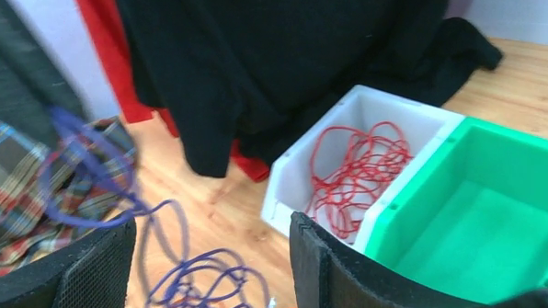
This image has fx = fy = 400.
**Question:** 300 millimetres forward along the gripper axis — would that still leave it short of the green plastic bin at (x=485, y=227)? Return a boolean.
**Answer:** false

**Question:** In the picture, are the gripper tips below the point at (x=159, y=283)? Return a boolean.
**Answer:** False.

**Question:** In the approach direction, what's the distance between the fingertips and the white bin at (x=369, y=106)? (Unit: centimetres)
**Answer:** Approx. 25.8 centimetres.

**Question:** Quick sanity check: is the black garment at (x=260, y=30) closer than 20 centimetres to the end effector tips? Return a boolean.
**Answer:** false

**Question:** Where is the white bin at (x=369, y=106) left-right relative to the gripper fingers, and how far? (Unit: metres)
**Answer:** Probably 0.161 metres to the right.

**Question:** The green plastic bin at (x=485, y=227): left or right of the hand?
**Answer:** From what I can see, right.

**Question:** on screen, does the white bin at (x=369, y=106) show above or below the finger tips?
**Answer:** In the 2D image, the white bin at (x=369, y=106) is above the finger tips.

